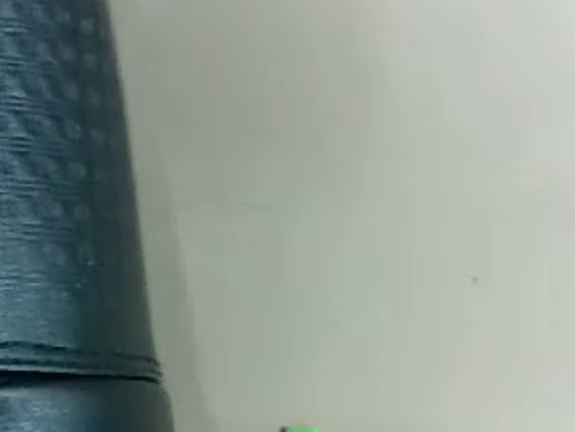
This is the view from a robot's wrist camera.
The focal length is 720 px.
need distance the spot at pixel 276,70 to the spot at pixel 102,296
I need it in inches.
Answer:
The distance is about 3.0in.
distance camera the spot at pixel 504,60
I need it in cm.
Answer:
About 16.4cm.
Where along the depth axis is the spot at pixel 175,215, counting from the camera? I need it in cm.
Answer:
16.1cm or so.
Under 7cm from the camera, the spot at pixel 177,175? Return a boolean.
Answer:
false
